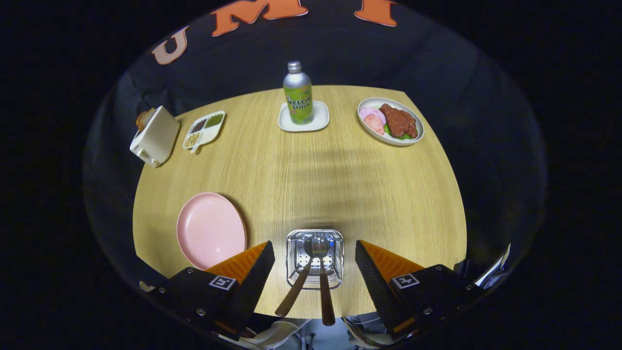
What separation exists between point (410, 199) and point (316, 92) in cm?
47.2

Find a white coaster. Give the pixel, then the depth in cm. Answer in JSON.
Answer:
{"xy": [320, 118], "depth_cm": 39.4}

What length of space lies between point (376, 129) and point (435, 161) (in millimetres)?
187

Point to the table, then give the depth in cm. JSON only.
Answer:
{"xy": [311, 170], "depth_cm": 33.5}

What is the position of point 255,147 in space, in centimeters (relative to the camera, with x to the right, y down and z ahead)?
(-14.7, -9.7, 37.0)

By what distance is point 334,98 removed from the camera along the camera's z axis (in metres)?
0.45

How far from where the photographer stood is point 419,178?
31.1cm

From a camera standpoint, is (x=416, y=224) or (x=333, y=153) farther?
(x=333, y=153)

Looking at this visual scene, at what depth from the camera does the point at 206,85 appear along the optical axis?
1.550 feet

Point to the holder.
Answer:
[315, 257]

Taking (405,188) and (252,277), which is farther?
(405,188)

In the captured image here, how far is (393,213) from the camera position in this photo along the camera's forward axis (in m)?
0.28

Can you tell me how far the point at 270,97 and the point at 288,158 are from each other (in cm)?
31.6

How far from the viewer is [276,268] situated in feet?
0.81

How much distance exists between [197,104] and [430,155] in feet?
3.44

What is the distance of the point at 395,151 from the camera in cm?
34.4

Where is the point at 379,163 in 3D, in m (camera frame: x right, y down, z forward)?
(0.143, -0.046, 0.333)

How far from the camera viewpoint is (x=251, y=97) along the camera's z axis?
47.8 centimetres

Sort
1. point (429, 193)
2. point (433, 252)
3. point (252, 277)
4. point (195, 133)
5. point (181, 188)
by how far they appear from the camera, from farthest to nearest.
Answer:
point (195, 133) > point (181, 188) > point (429, 193) > point (433, 252) > point (252, 277)

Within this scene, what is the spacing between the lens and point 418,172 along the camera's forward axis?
31.7 cm
